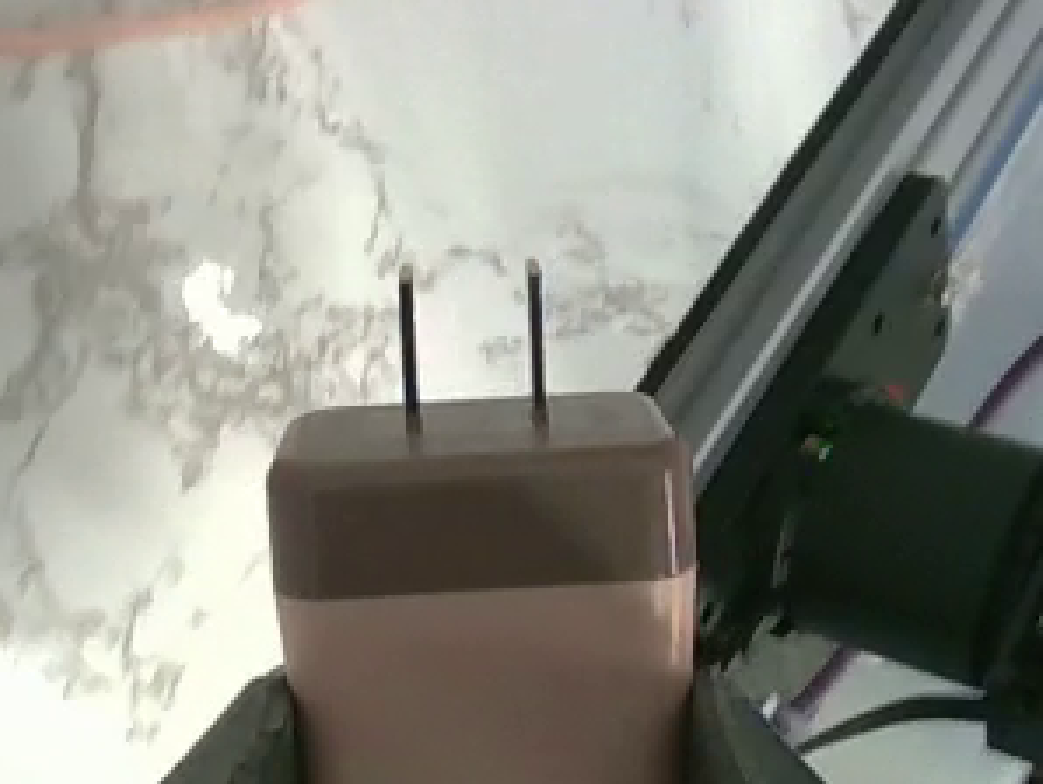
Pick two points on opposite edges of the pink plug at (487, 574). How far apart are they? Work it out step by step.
Real span ~ 3.9 cm
Edge pixels: (274, 574), (694, 574)
Span in the image = 694 - 274 = 420 px
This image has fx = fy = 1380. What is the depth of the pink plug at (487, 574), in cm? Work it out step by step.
Distance from the camera = focal length * real span / span in the image = 1380 * 3.9 / 420 = 12.8 cm
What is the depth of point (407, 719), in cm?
13.1
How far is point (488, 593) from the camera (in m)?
0.126
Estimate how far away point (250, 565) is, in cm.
20.5
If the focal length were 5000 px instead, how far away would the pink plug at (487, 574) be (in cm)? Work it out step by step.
Distance from the camera = focal length * real span / span in the image = 5000 * 3.9 / 420 = 46.4 cm
